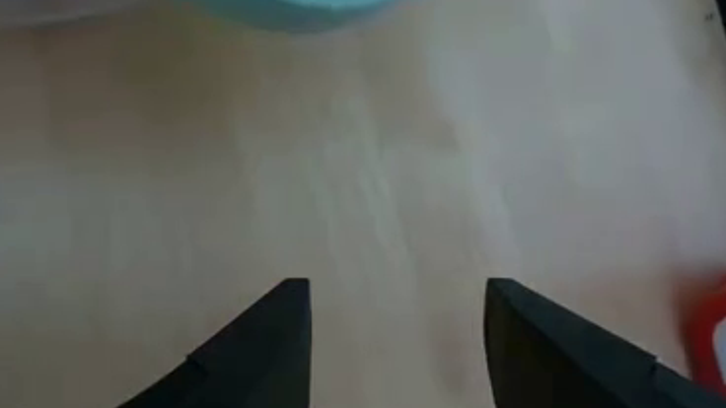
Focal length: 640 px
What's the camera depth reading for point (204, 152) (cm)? 15.7
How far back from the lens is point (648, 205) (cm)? 24.8
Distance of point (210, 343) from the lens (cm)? 7.8
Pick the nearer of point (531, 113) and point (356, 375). point (356, 375)
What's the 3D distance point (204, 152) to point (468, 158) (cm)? 8.6
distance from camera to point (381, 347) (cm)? 17.4
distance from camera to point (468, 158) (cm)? 20.3
